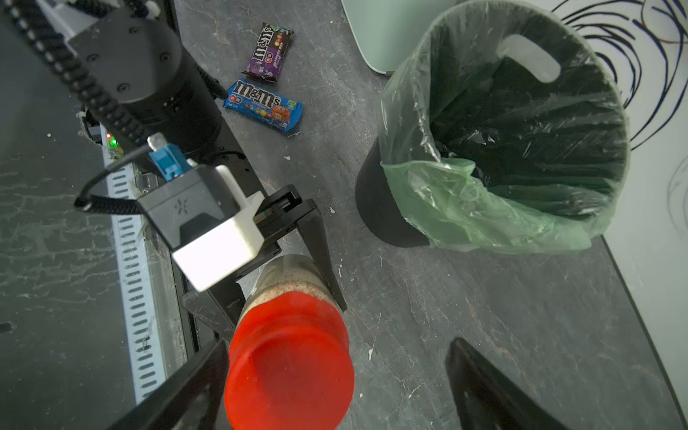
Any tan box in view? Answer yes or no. No.
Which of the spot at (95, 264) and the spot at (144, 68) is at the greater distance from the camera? The spot at (95, 264).
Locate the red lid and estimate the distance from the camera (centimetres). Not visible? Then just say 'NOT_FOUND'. (289, 361), 11.6 cm
